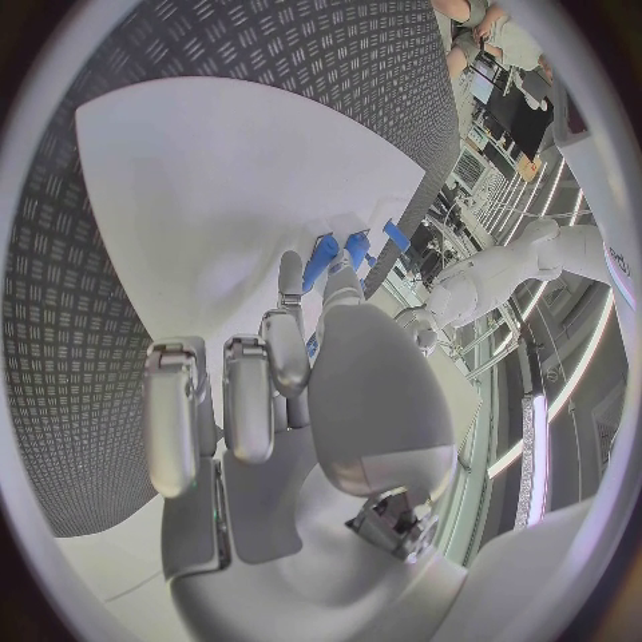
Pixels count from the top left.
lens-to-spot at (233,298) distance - 0.118 metres
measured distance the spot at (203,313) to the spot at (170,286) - 0.032 metres
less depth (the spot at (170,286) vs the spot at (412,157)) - The spot at (170,286)
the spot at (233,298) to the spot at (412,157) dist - 0.252 metres
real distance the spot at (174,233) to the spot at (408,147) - 0.236 metres
